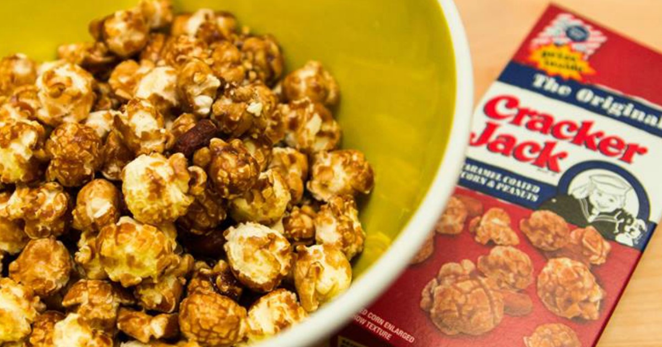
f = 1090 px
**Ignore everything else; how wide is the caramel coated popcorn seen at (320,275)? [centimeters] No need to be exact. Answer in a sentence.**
It measures about 2cm.

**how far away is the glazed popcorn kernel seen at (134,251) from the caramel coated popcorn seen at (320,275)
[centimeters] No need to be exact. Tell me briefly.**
Roughly 6cm.

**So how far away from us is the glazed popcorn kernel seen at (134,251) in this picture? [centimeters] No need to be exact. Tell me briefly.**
Depth: 34cm.

